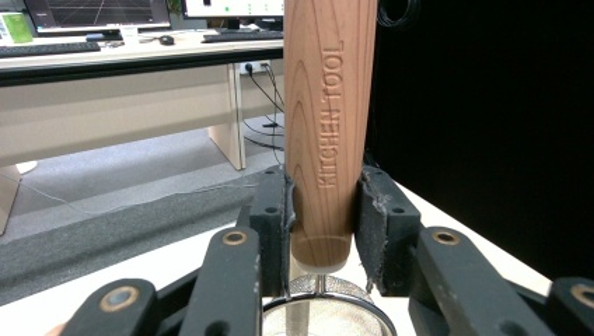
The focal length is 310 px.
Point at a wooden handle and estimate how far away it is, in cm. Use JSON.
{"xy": [325, 105], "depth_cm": 8.6}
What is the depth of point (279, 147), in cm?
222.7
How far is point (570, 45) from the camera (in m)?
0.770
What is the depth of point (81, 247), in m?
1.353
